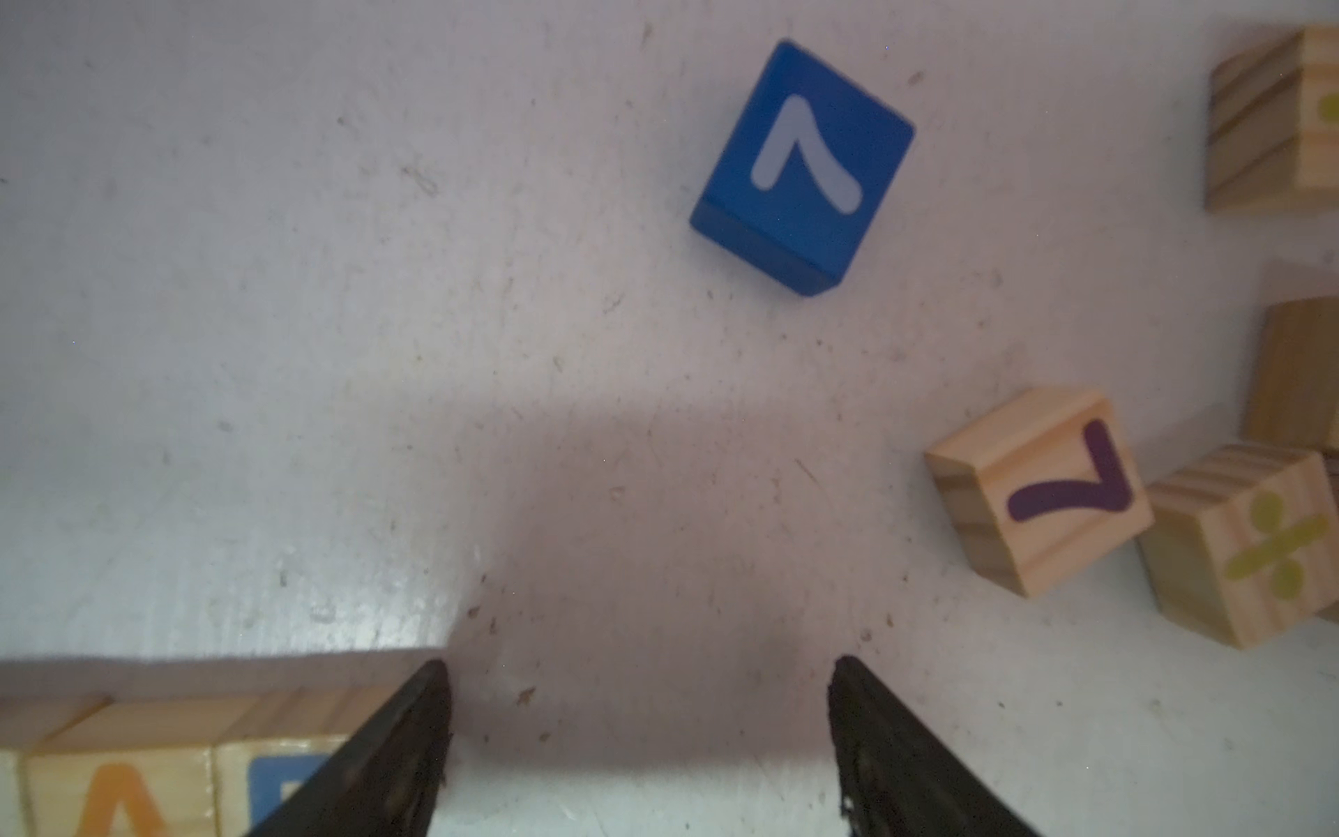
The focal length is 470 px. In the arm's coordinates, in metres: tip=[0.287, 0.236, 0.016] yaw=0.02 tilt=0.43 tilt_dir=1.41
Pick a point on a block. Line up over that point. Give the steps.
Block: pixel (816, 149)
Where the gripper would land: (649, 666)
Offset right in the image ≈ 0.028 m
Offset up in the image ≈ 0.095 m
Image right, in the arm's axes = (cos(yaw), sin(yaw)) = (cos(0.02), sin(0.02)) = (1.000, 0.020)
Image up, in the arm's axes = (-sin(yaw), cos(yaw)) = (-0.020, 1.000)
Move = offset right × image right + offset up × image up = 0.028 × (1.000, 0.020) + 0.095 × (-0.020, 1.000) = (0.026, 0.096) m
New position = tip + move = (0.287, 0.236) + (0.026, 0.096) = (0.313, 0.332) m
Length of the move = √(0.026² + 0.096²) = 0.099 m
Lined up already (within 0.02 m)? 0.099 ≥ 0.02, so no
